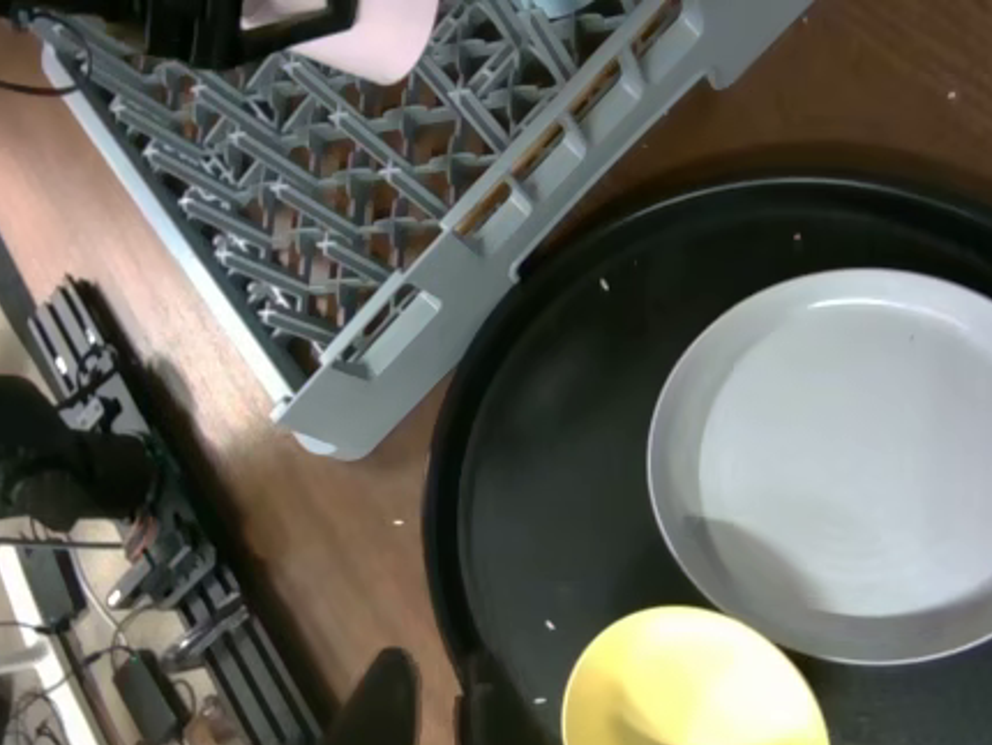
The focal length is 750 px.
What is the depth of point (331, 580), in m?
0.503
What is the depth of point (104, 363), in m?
0.593
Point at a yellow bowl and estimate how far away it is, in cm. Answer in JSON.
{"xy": [693, 716], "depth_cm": 38.5}
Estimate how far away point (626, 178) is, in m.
0.442
